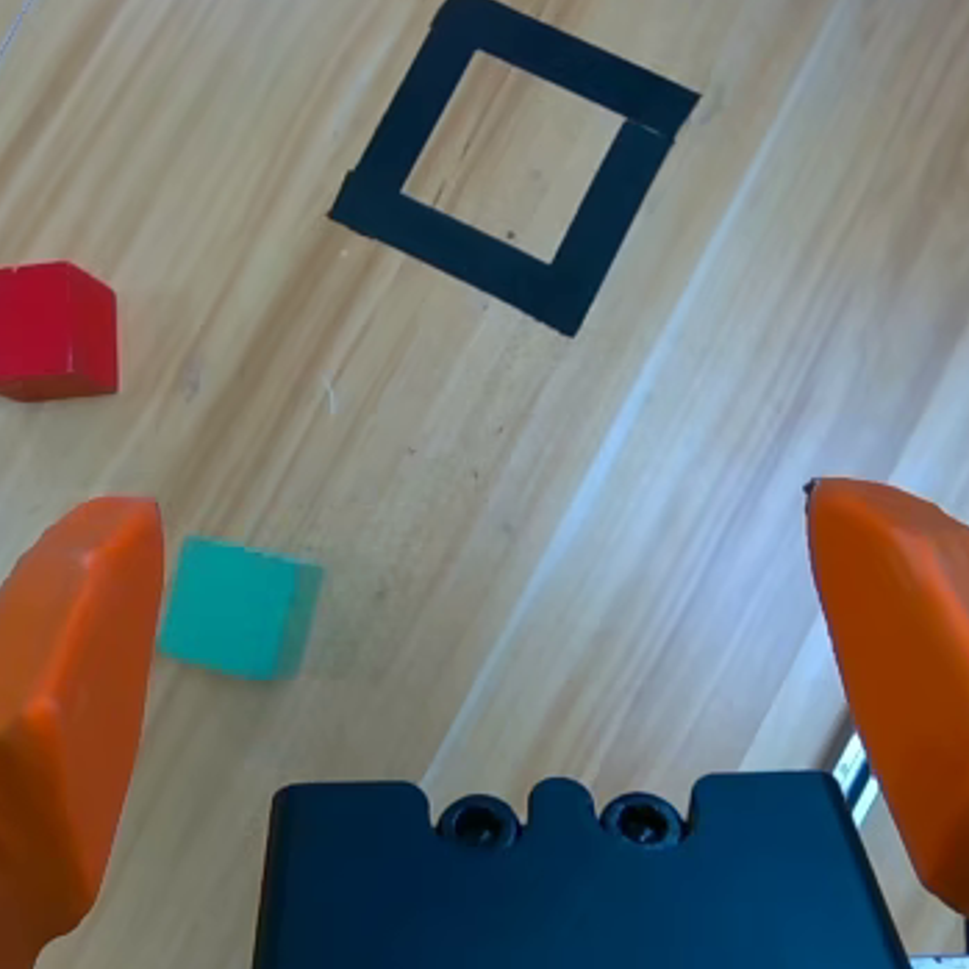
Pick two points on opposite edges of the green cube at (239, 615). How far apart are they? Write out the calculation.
True size ≈ 4.1 cm
Endpoints: (225, 672), (256, 548)
Apparent size = √((256 − 225)² + (672 − 548)²) = 128 px
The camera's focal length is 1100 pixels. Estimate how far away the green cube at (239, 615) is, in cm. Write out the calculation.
Distance = focal length × true size / apparent size = 1100 × 4.1 / 128 = 35.2 cm
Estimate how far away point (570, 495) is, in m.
0.386
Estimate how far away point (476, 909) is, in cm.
7.1
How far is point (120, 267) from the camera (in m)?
0.418
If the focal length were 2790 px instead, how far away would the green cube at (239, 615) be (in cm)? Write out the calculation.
Distance = focal length × true size / apparent size = 2790 × 4.1 / 128 = 89.4 cm
